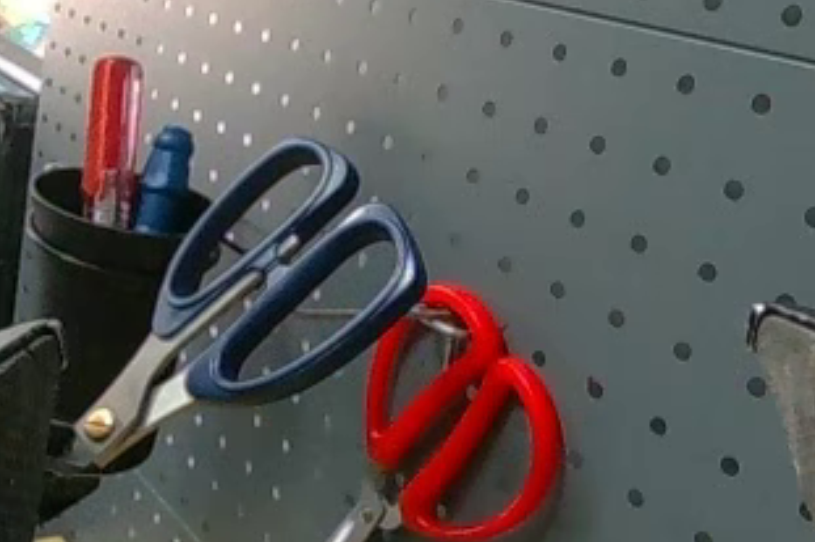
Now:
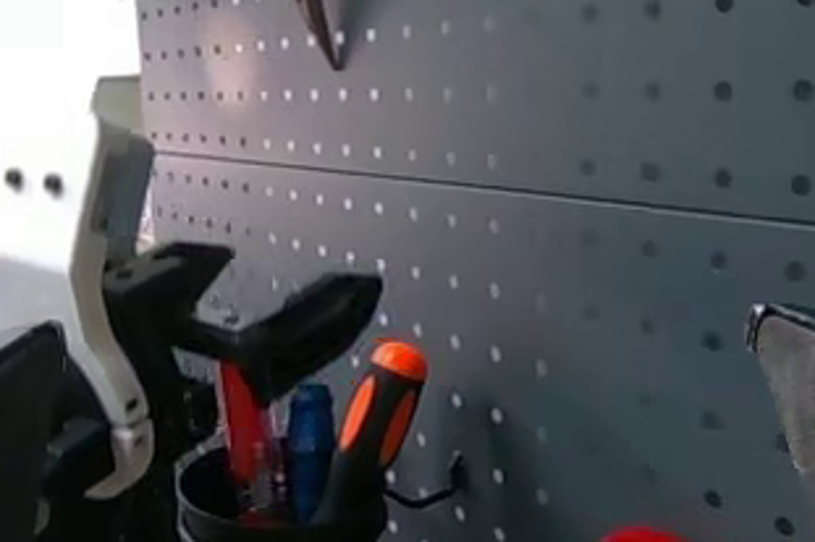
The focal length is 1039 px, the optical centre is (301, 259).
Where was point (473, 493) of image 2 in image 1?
hidden
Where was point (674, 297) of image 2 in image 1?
[517, 82]
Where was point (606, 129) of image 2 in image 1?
out of view
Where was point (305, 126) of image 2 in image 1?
out of view
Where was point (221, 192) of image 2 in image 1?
out of view
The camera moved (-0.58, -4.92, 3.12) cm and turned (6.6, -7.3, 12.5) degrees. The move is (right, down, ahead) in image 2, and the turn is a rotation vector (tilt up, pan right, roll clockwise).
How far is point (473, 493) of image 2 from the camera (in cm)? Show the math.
Same point in image 1: hidden, so can't triangulate
Estimated depth ≈ 40.1 cm
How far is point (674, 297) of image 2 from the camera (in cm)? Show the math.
Same point in image 1: (517, 82)
Lens distortion: small
Corrected for the turn = (517, 82) rotated by (-6.6, 7.3, -12.5) degrees = (622, 141)
Shift in y = 141 - 297 = -156 px
Pixels from centre = 141 - 259 = -118 px
Depth = (focal length · move down - pixels from centre · move ahead) / shift = (1039 · (-4.92) - (-118) · 3.12) / (-156) = (-5111.88 - (-368.16)) / (-156) = -4743.72 / (-156) = 30.4 cm
